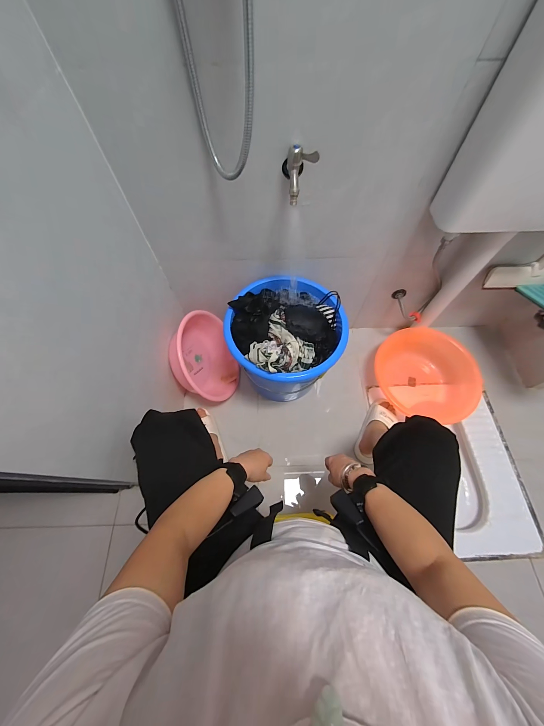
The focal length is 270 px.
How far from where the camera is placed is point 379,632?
0.650 ft

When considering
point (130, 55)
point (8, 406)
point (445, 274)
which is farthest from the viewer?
point (445, 274)

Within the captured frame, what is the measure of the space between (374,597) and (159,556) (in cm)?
22.7

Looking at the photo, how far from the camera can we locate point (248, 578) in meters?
0.24

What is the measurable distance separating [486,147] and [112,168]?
71.1cm

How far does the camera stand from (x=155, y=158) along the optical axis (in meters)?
0.55

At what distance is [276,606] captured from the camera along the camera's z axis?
213 mm

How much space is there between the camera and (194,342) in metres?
0.93

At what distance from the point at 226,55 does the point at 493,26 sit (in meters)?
0.40

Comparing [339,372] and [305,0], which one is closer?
[305,0]

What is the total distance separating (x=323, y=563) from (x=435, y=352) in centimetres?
90.1

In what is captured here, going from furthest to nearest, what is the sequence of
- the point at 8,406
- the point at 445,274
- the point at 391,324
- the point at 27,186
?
1. the point at 391,324
2. the point at 445,274
3. the point at 27,186
4. the point at 8,406

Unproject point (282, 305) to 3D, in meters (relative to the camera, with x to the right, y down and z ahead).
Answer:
(0.032, -0.170, 0.786)

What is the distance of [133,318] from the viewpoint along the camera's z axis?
62.7 centimetres

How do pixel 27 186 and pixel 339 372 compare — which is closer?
pixel 27 186

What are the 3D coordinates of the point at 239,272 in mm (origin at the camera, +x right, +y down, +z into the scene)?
(-98, -277, 818)

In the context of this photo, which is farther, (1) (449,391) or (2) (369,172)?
(1) (449,391)

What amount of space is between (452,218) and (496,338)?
30.23 inches

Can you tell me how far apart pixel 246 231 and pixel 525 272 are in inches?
32.65

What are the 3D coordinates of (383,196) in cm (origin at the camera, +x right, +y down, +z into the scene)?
(26.5, -39.6, 63.5)

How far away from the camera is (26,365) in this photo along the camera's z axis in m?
0.35

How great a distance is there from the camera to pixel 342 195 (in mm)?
629

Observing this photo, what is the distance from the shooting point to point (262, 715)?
0.16 meters
